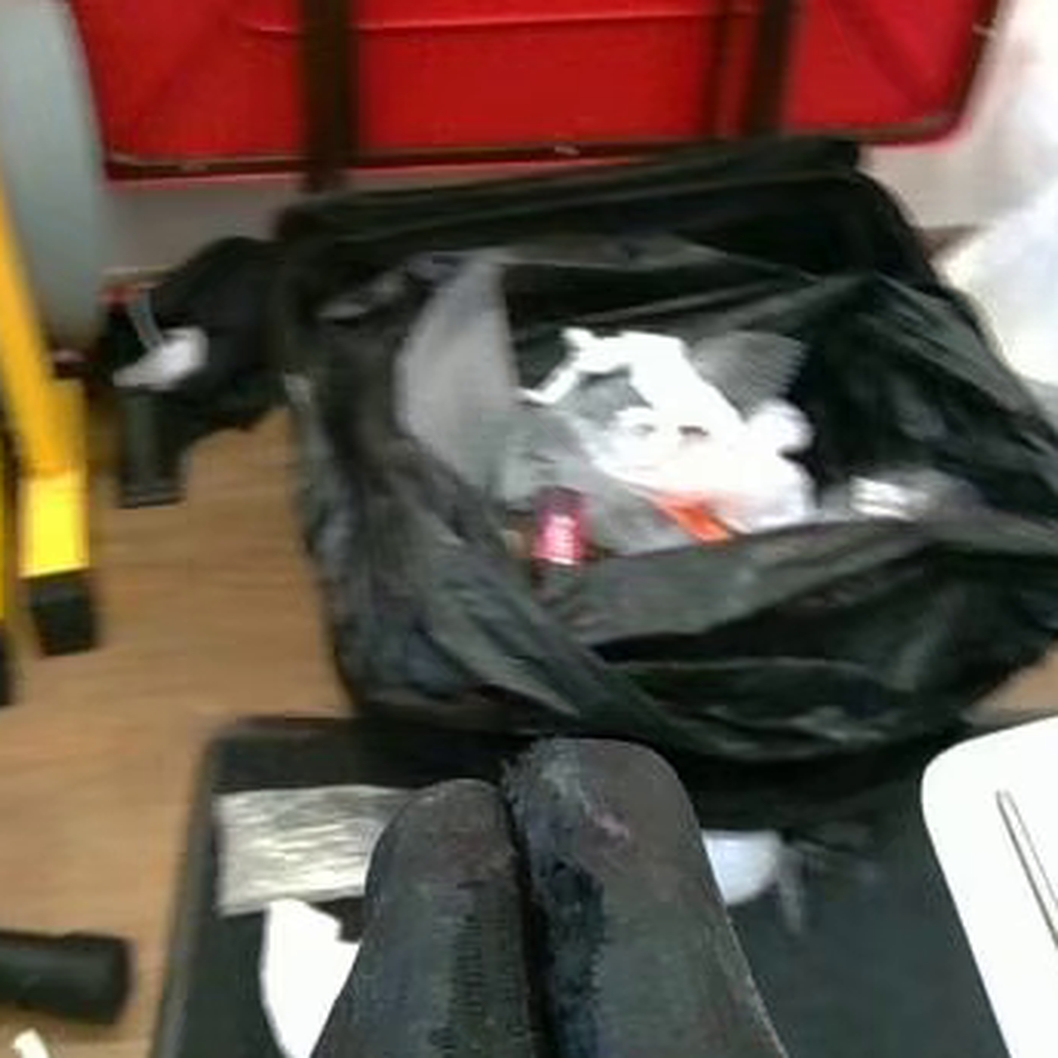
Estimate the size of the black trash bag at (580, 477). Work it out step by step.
Physical size ≈ 48.5 cm
Edge pixels: (301, 514), (1043, 417)
Size in pixels = √((1043 − 301)² + (514 − 417)²) = 748 px
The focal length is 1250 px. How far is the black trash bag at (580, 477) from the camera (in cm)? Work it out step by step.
Depth = focal length × physical size / size in pixels = 1250 × 48.5 / 748 = 81.0 cm
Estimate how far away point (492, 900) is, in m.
0.077
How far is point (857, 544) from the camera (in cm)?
74.7
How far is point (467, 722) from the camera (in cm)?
75.3
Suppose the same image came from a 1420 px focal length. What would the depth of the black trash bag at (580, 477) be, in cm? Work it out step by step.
Depth = focal length × physical size / size in pixels = 1420 × 48.5 / 748 = 92.1 cm
